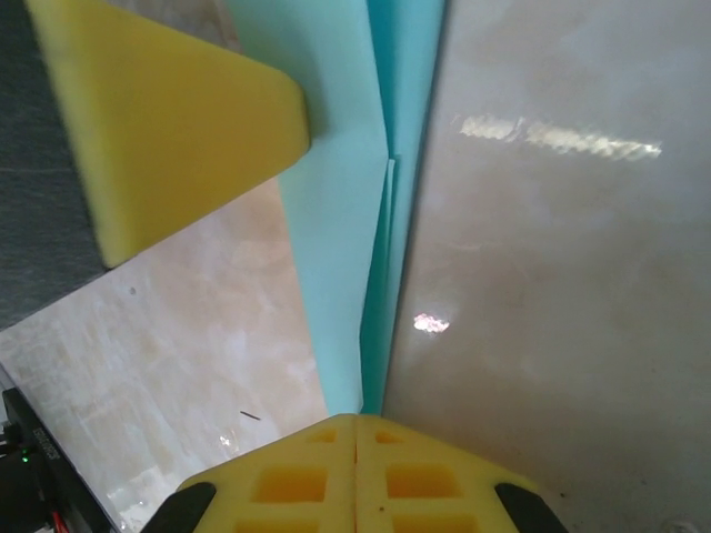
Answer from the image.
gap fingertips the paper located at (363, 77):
7.1cm
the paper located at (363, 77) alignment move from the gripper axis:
right 0.1cm / up 7.0cm
